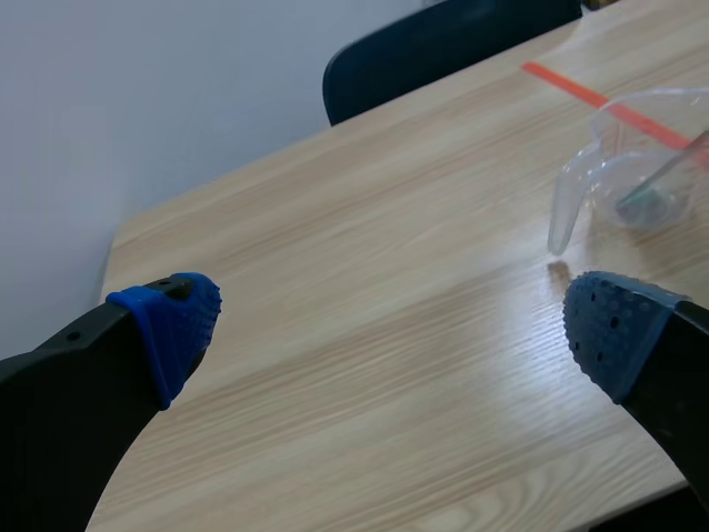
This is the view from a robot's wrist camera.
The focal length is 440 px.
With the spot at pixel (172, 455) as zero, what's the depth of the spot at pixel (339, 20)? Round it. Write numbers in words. Thirty-nine centimetres.
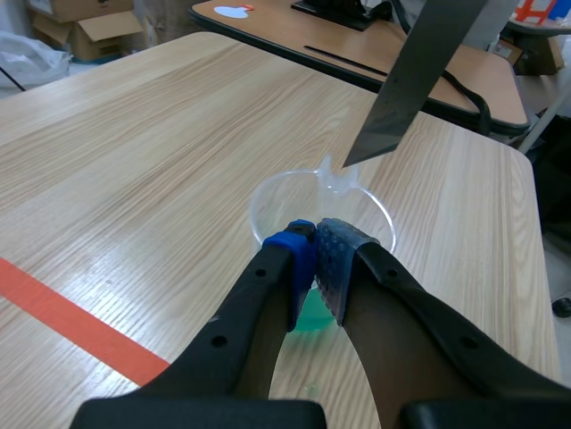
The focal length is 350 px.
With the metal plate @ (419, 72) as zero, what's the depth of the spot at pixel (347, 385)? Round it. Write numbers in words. Seven centimetres.
